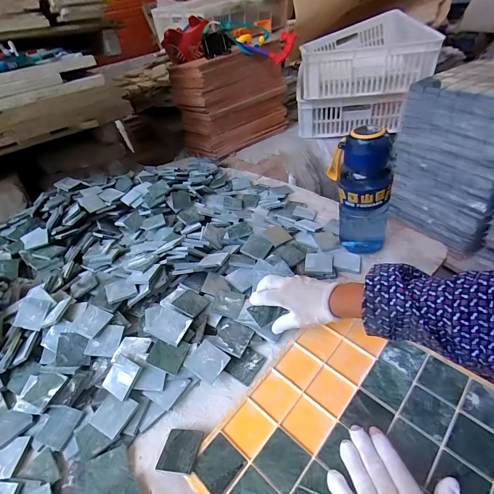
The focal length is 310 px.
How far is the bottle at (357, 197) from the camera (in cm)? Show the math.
Edge pixels: (359, 126), (359, 253)
Real size ~ 22.5 cm
Size in pixels = 253 - 126 = 127 px
Distance = focal length * real size / size in pixels = 310 * 22.5 / 127 = 54.9 cm
